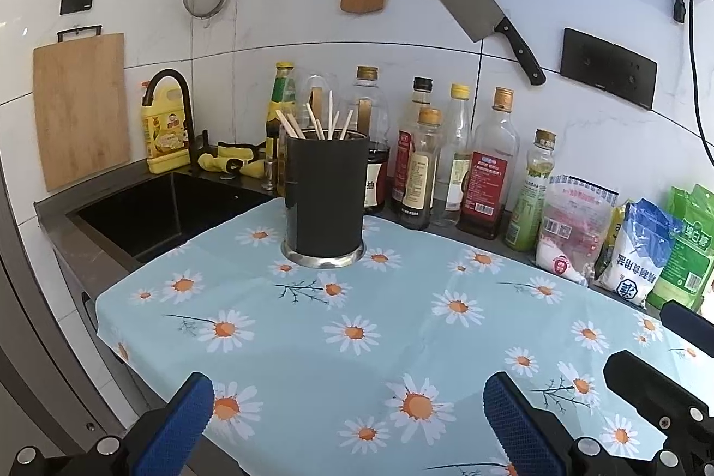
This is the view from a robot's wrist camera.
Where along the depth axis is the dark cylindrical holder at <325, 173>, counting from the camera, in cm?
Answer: Around 37.2 cm.
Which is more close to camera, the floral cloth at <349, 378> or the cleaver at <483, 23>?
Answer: The floral cloth.
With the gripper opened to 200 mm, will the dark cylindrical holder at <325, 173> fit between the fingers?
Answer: Yes.
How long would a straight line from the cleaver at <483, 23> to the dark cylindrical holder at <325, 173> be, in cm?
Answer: Around 39.2 cm.
